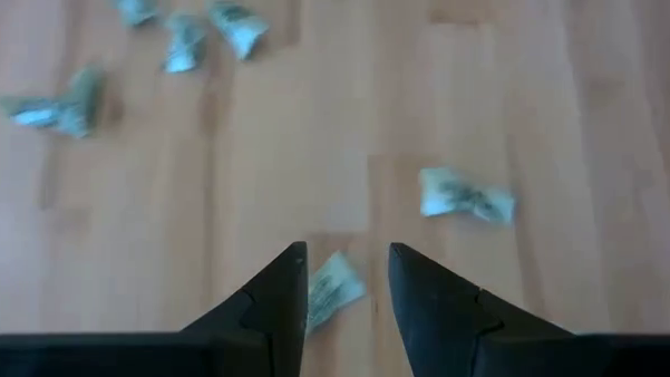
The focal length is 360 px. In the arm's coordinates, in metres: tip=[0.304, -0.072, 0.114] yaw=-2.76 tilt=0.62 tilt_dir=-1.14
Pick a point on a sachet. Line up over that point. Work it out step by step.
Sachet: at (333, 291)
Going straight down, the gripper lands at: (342, 276)
Error right in the picture ≈ -0.006 m
Error up in the picture ≈ -0.009 m
Picture right, in the arm's axes = (cos(yaw), sin(yaw)) = (cos(-2.76), sin(-2.76)) = (-0.928, -0.372)
Picture up, in the arm's axes = (-sin(yaw), cos(yaw)) = (0.372, -0.928)
Move = error right × picture right + error up × picture up = -0.006 × (-0.928, -0.372) + (-0.009) × (0.372, -0.928) = (0.002, 0.011) m
Target = tip + move = (0.304, -0.072) + (0.002, 0.011) = (0.306, -0.061) m
Length of the move = √(0.002² + 0.011²) = 0.011 m
Lined up before moving (within 0.02 m)? 0.011 < 0.02, so yes
